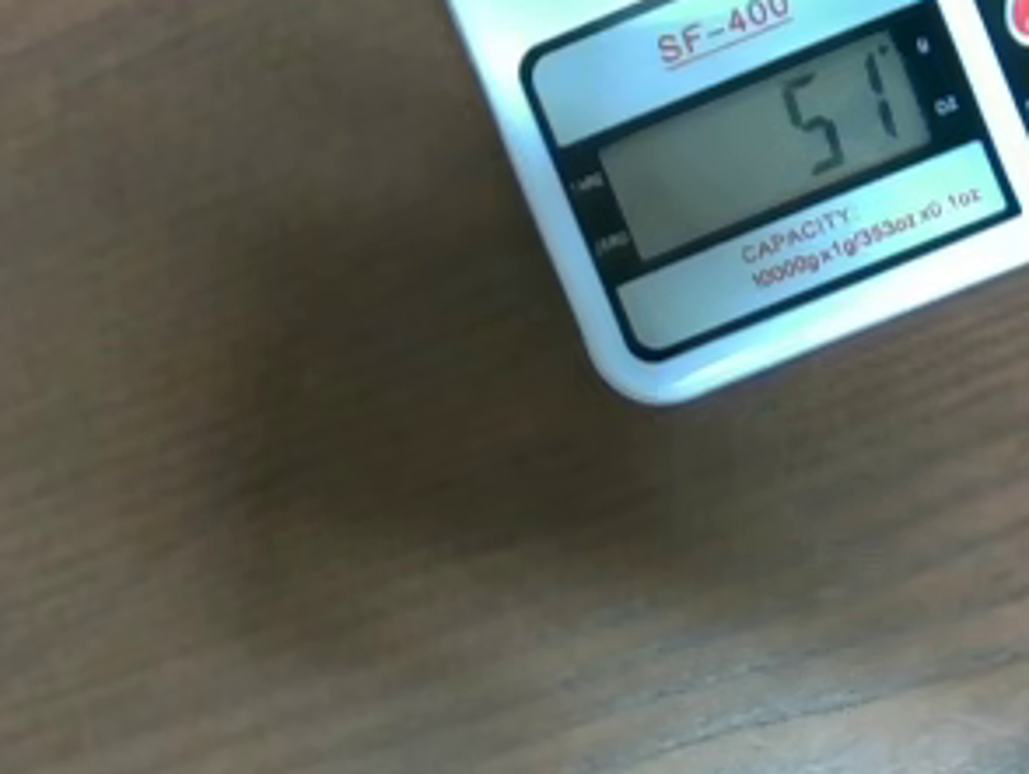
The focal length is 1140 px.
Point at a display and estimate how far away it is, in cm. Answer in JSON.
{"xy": [813, 124], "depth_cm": 18.4}
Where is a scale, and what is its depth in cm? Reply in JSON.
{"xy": [862, 75], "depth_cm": 18.4}
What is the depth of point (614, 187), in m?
0.19
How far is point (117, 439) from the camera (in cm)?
20.5
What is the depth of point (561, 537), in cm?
19.8
